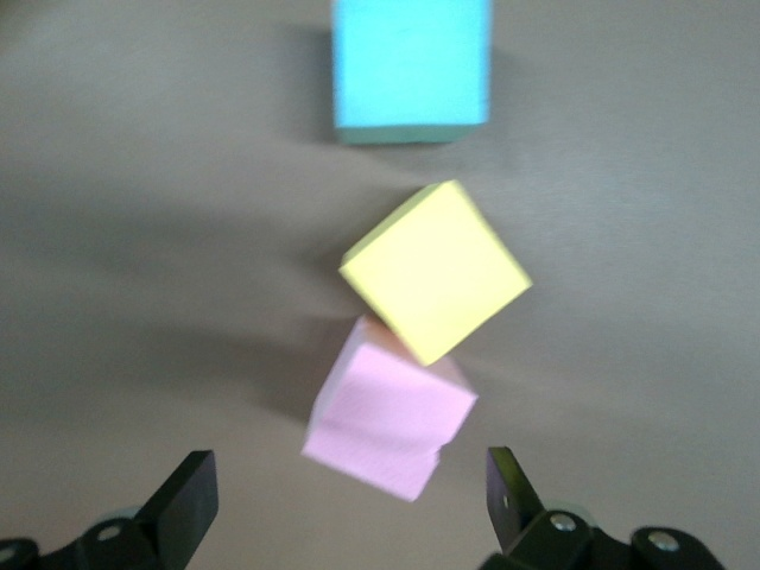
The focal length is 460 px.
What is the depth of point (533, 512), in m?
0.113
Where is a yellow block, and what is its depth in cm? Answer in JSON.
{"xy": [434, 270], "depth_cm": 19.8}
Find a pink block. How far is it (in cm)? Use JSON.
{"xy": [386, 412], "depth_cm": 21.1}
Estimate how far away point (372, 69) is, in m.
0.188
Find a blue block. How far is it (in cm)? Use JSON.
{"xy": [410, 58], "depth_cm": 18.7}
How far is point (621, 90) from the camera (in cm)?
24.6
